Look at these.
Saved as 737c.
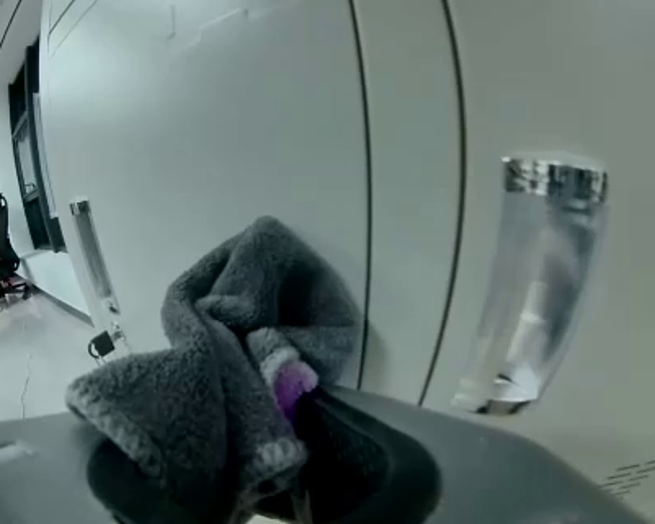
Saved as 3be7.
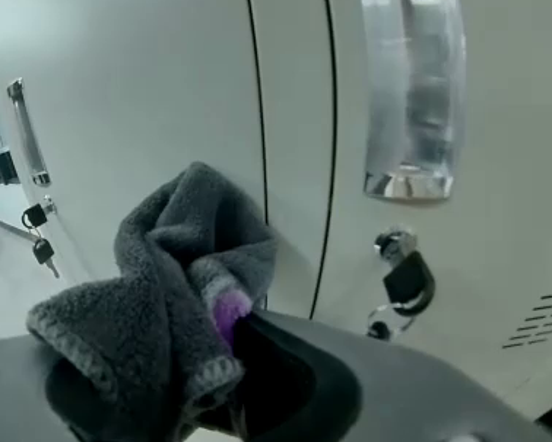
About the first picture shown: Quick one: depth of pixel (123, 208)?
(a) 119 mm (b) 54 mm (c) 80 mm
(a)
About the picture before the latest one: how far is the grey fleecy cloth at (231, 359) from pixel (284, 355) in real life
18 mm
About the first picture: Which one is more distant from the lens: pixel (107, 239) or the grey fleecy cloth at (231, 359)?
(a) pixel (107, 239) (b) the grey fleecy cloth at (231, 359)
(a)
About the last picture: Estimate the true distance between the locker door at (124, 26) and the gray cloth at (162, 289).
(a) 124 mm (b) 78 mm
(a)
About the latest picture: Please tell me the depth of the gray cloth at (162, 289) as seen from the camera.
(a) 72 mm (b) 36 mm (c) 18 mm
(a)
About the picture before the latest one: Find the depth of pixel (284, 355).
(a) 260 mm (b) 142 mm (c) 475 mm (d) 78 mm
(d)
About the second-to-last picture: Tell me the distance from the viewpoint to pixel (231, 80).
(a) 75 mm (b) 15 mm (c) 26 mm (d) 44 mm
(a)
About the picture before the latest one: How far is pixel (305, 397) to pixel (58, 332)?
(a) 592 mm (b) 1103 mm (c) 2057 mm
(c)
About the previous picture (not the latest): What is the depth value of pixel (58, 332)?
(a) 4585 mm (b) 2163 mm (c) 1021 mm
(c)
